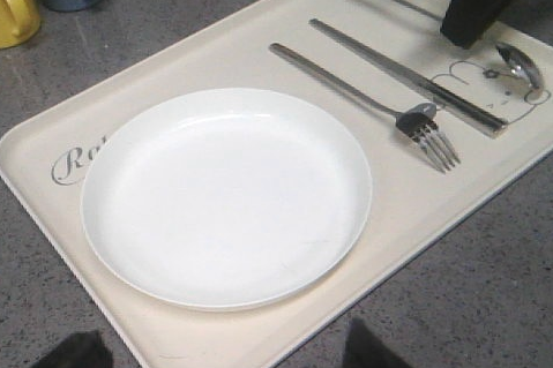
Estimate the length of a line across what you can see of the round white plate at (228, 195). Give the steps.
Real size ≈ 18.2 cm
Edges: (82, 199), (370, 199)
Size in pixels = 370 - 82 = 288 px
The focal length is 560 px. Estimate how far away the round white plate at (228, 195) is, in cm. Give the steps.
Distance from the camera = focal length * real size / size in pixels = 560 * 18.2 / 288 = 35.4 cm
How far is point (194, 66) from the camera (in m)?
0.471
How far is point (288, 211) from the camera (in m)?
0.365
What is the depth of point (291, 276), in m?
0.335
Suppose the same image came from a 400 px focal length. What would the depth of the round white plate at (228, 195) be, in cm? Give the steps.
Distance from the camera = focal length * real size / size in pixels = 400 * 18.2 / 288 = 25.3 cm
